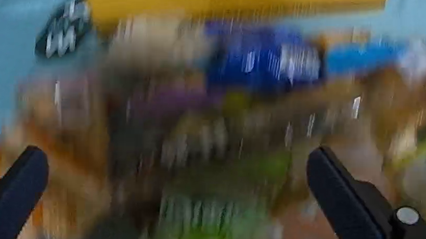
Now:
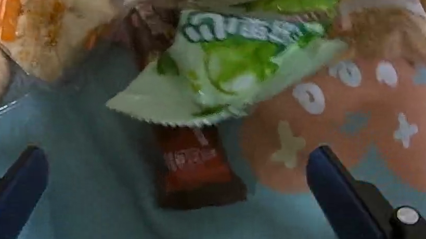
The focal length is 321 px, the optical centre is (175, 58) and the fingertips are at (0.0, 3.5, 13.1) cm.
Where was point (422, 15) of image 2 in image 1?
[373, 154]
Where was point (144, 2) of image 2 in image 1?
[132, 194]
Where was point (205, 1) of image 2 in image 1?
[180, 181]
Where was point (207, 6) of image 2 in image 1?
[182, 184]
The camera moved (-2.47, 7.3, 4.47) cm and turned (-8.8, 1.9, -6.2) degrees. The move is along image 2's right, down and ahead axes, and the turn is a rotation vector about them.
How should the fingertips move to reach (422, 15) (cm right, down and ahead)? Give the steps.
Match in image 1: (373, 154)
Lens distortion: too large to triangulate
Depth by eye ≈ 13.8 cm
Right of the camera ≈ 13.7 cm
Down from the camera ≈ -2.4 cm
Offset = (right, down, depth) − fingertips = (13.7, -2.4, 13.8) − (0.0, 3.5, 13.1) = (13.7, -5.9, 0.7) cm
Would the fingertips close on that exact spot? no
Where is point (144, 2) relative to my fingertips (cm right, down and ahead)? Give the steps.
Match in image 1: (132, 194)
Lens distortion: too large to triangulate
Depth by eye ≈ 14.1 cm
Right of the camera = (x − centre x) × depth ÷ focal length = (144 − 175) × 14.1 ÷ 321 = -1.4 cm
Down from the camera = (y − centre y) × depth ÷ focal length = (2 − 58) × 14.1 ÷ 321 = -2.5 cm
Offset = (right, down, depth) − fingertips = (-1.4, -2.5, 14.1) − (0.0, 3.5, 13.1) = (-1.4, -6.0, 1.0) cm
Would the fingertips close on that exact spot? no
